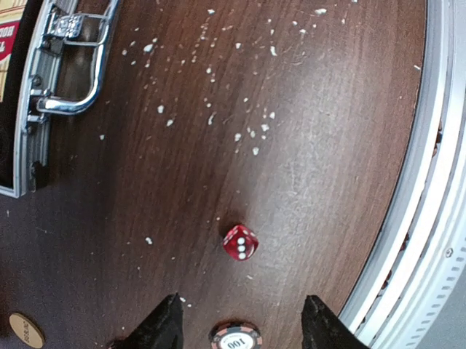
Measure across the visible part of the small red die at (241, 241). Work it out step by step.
Real size: about 1.8 cm
Opposite edges: (229, 254), (251, 232)
Apparent size = sqrt((251 - 229)^2 + (254 - 232)^2) = 31 px
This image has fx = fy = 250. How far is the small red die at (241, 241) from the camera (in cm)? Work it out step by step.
Distance from the camera = focal length * real size / apparent size = 250 * 1.8 / 31 = 14.5 cm
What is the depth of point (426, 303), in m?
0.18
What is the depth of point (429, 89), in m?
0.14
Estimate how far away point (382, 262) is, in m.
0.17
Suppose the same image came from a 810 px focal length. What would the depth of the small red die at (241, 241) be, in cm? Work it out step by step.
Distance from the camera = focal length * real size / apparent size = 810 * 1.8 / 31 = 47.0 cm
